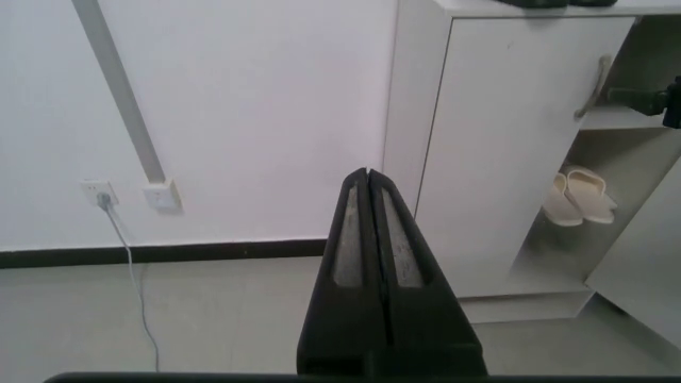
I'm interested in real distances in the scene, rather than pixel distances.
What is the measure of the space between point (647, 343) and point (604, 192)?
1.452 feet

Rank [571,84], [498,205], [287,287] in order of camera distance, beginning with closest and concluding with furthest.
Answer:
[571,84] → [498,205] → [287,287]

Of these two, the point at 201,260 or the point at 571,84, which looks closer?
the point at 571,84

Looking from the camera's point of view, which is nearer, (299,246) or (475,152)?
(475,152)

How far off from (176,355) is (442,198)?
68.9cm

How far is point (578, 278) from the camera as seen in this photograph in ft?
2.608

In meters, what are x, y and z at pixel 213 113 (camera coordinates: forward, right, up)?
(0.708, -0.254, 0.168)

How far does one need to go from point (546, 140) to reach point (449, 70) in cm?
21.0

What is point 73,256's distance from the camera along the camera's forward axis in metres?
0.910

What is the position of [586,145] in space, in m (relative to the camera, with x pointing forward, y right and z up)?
(0.772, 0.567, 0.114)

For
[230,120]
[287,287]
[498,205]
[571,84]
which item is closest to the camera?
[571,84]

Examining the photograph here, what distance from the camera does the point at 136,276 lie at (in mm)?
925

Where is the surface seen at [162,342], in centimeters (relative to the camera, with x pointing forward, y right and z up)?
(80.6, -41.1, -34.6)

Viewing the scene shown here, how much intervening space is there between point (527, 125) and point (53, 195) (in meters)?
0.988

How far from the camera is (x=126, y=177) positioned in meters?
0.784

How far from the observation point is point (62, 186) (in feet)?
2.570

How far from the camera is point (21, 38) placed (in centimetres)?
59.7

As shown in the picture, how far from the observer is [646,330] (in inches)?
34.20

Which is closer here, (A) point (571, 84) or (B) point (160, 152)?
(A) point (571, 84)

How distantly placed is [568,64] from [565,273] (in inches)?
22.24

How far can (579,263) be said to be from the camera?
802 mm

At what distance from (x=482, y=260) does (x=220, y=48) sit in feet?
2.127

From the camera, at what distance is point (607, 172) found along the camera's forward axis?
28.27 inches
